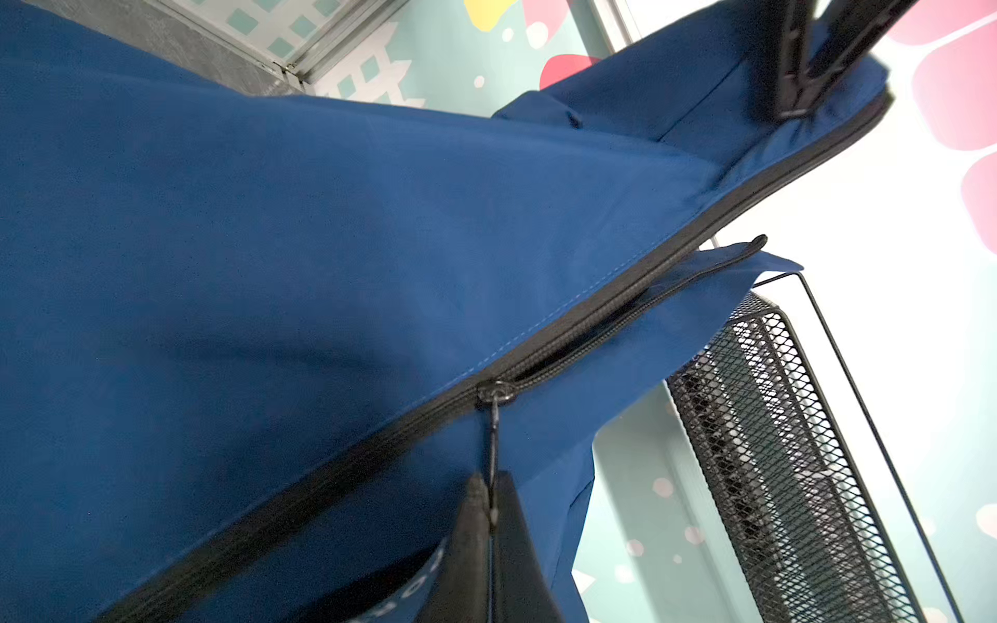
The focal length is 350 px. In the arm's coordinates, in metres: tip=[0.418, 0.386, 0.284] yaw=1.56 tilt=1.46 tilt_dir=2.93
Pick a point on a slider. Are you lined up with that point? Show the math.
Slider: at (496, 393)
Spot straight below the gripper: (437, 515)
Offset right in the picture ≈ -0.010 m (measured parallel to the ground, though from here the point appears right of the landing spot)
Offset up in the picture ≈ 0.024 m
Picture right, in the arm's axes = (cos(yaw), sin(yaw)) = (cos(1.56), sin(1.56)) = (0.011, 1.000)
Picture up, in the arm's axes = (-sin(yaw), cos(yaw)) = (-1.000, 0.011)
Move = offset right × picture right + offset up × picture up = -0.010 × (0.011, 1.000) + 0.024 × (-1.000, 0.011) = (-0.024, -0.010) m
Target = tip + move = (0.418, 0.386) + (-0.024, -0.010) = (0.394, 0.376) m
Length of the move = √((-0.024)² + (-0.010)²) = 0.026 m
Lined up (within 0.02 m)? 0.026 ≥ 0.02, so no
